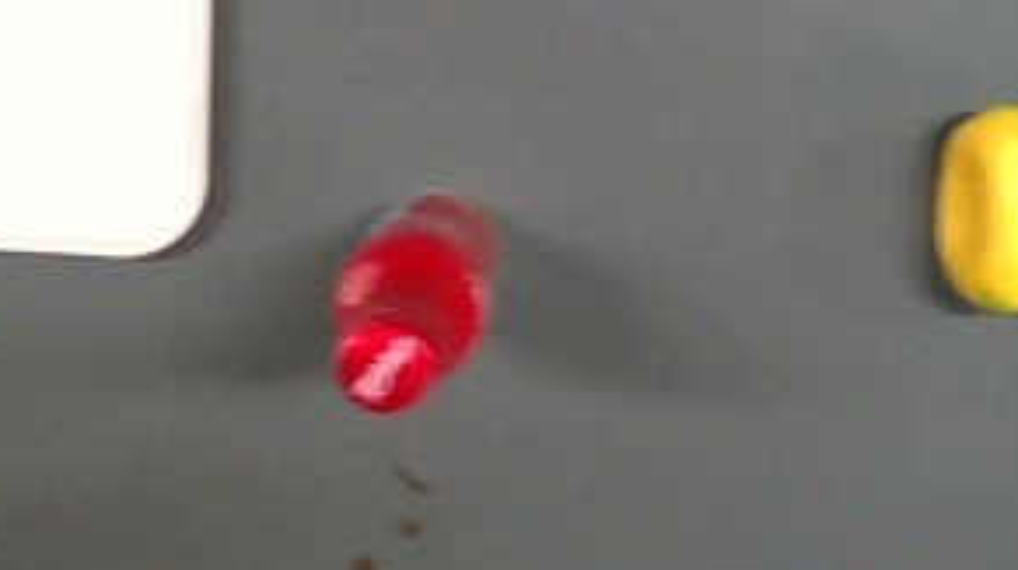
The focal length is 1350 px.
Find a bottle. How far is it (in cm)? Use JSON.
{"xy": [407, 309], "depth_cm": 40.4}
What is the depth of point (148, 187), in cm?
55.8
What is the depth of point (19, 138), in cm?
55.6
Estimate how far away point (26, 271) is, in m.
0.566
